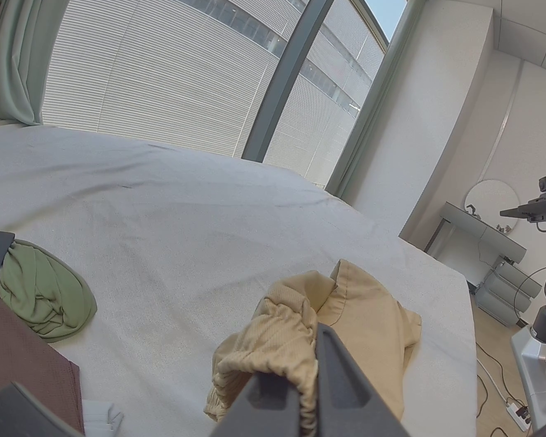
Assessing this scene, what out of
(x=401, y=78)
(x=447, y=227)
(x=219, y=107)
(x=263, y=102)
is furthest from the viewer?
(x=447, y=227)

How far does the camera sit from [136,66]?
2.731ft

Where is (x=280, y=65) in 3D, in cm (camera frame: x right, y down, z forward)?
(2.7, -106.8, 130.1)

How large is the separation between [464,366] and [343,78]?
2.04 m

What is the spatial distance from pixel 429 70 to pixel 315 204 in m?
1.94

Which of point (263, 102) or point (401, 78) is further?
point (401, 78)

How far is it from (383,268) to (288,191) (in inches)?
23.63

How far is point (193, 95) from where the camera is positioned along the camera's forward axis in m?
1.12

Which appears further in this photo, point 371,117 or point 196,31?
point 371,117

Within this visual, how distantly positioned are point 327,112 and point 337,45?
0.58m

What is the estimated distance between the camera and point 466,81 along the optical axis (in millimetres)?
1265

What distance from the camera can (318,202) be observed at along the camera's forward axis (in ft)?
3.51

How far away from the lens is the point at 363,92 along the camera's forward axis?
1.82 m

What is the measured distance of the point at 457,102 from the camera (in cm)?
135.6

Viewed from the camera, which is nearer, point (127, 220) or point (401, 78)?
point (127, 220)

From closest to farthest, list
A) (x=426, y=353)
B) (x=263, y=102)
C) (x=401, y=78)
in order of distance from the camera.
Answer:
1. (x=426, y=353)
2. (x=263, y=102)
3. (x=401, y=78)

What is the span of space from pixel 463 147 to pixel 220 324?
110.82 inches

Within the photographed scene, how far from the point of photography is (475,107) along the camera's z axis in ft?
5.23

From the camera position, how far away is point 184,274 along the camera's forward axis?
1.069 ft

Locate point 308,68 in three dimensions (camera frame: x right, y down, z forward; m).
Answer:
(0.229, -1.100, 1.355)

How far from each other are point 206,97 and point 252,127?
41.9 cm

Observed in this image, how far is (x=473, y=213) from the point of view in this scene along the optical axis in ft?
5.72

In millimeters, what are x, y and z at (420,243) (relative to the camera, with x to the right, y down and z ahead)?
(1742, 310, 2162)
